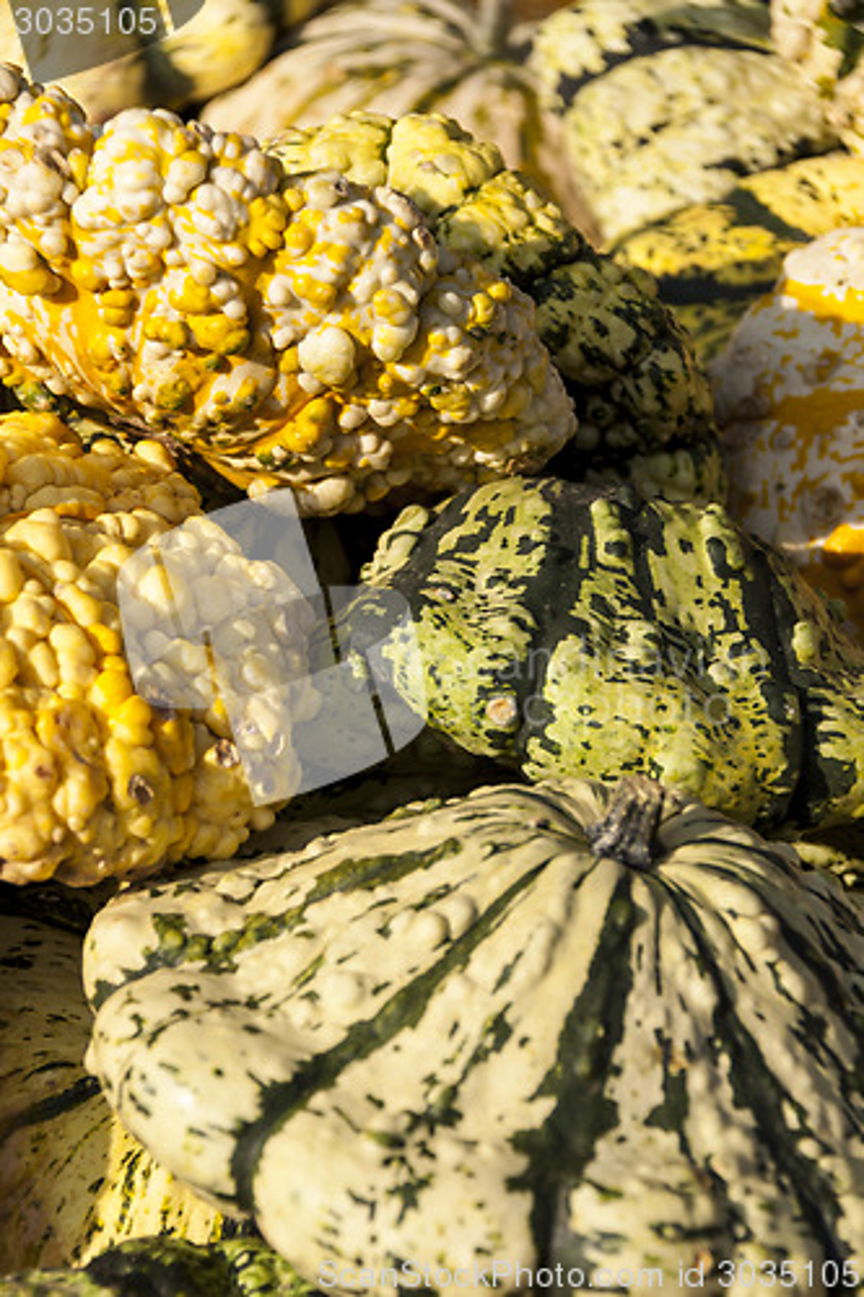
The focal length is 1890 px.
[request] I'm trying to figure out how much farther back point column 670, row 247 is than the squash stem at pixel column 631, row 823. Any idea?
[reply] 23.0 cm
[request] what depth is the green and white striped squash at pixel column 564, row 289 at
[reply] 45.0 cm
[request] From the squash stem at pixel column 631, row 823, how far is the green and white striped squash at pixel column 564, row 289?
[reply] 15.9 cm
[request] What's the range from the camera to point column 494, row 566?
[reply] 39.9 cm
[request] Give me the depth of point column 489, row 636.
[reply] 38.2 cm
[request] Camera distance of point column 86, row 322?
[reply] 37.9 cm
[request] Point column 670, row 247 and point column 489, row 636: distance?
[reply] 23.2 cm
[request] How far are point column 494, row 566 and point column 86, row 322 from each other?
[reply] 9.7 cm
